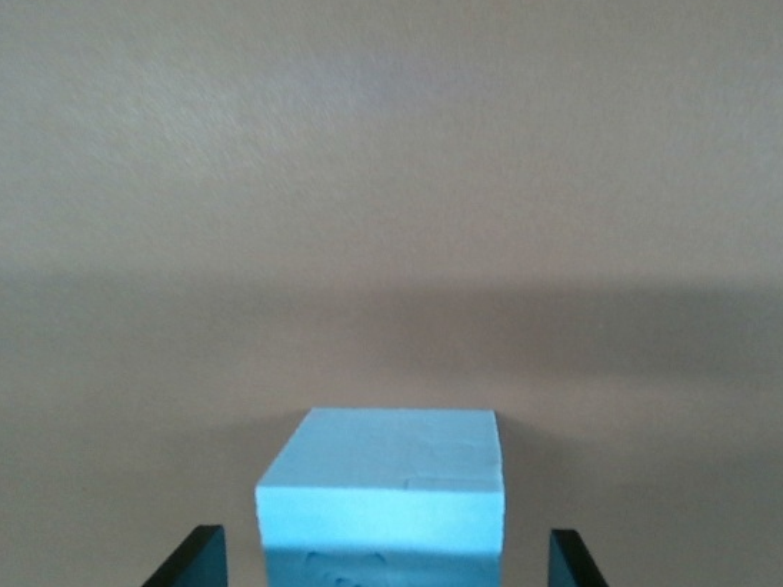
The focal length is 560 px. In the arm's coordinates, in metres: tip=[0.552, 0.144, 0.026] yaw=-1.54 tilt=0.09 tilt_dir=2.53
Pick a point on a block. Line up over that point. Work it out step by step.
Block: at (383, 547)
Spot straight below the gripper: (393, 541)
Error right in the picture: about 0.002 m
Error up in the picture: about 0.017 m
Picture right, in the arm's axes = (cos(yaw), sin(yaw)) = (cos(-1.54), sin(-1.54)) = (0.031, -1.000)
Picture up, in the arm's axes = (-sin(yaw), cos(yaw)) = (1.000, 0.031)
Move = error right * picture right + error up * picture up = 0.002 * (0.031, -1.000) + 0.017 * (1.000, 0.031) = (0.017, -0.001) m
New position = tip + move = (0.552, 0.144) + (0.017, -0.001) = (0.569, 0.143) m
Length of the move = sqrt(0.017^2 + (-0.001)^2) = 0.017 m
Lined up already (within 0.02 m)? 0.017 < 0.02, so yes
